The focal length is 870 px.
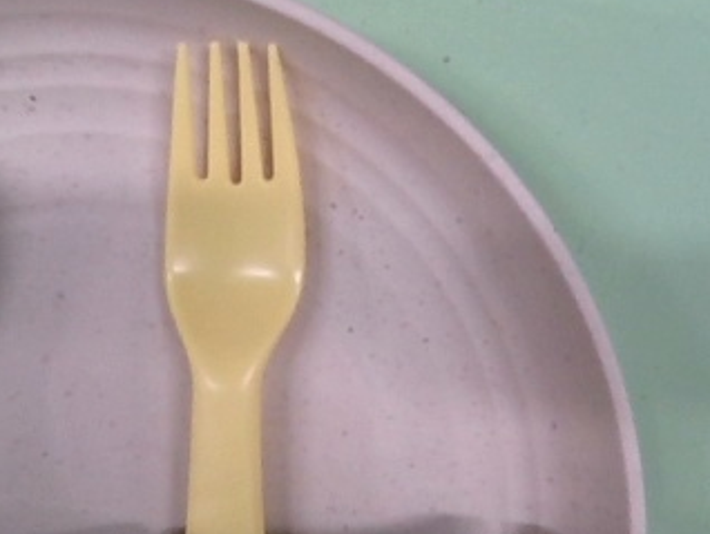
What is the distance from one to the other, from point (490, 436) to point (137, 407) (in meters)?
0.067

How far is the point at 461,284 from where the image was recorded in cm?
16.2

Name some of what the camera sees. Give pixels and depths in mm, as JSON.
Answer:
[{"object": "plate", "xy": [420, 396], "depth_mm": 165}]

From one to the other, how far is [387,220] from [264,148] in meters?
0.027

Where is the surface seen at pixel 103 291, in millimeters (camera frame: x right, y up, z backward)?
(-47, -5, -163)

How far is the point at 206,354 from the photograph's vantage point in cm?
15.5

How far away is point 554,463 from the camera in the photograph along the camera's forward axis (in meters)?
0.160

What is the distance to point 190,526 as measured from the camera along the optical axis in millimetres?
154

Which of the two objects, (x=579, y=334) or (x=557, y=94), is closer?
(x=579, y=334)

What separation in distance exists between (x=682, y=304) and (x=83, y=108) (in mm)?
121

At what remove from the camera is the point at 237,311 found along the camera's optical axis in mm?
154

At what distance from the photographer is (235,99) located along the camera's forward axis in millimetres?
153

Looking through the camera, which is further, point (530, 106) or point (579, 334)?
point (530, 106)

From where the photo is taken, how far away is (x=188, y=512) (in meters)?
0.155

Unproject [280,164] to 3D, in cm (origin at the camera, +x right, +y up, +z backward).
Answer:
(-1.3, 1.8, -15.2)

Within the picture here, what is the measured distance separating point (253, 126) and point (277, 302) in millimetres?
31

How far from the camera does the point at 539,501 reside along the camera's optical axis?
16.2 centimetres
